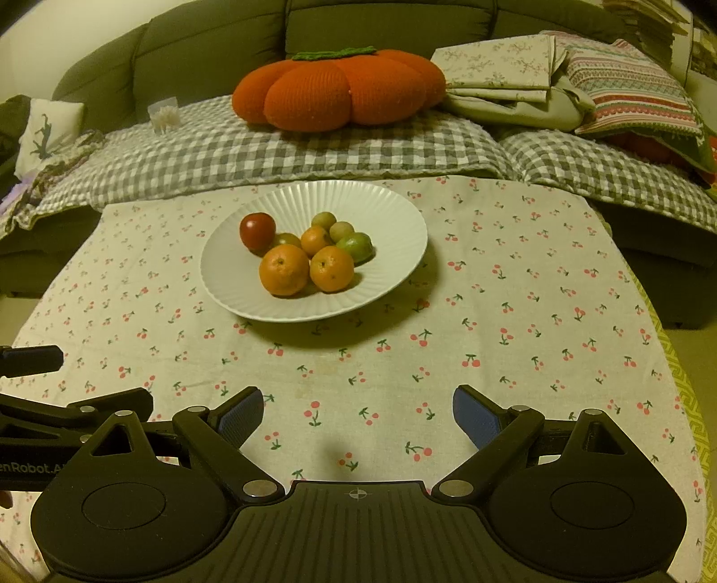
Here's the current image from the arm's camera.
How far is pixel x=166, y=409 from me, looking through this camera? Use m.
Approx. 0.225m.

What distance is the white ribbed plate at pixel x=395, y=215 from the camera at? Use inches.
Approx. 12.8in.

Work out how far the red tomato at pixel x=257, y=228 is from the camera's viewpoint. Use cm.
Approx. 30.4cm.

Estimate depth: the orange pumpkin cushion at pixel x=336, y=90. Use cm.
Approx. 38.4cm.

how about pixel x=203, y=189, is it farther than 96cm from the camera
No.

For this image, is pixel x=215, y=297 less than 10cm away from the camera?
No.

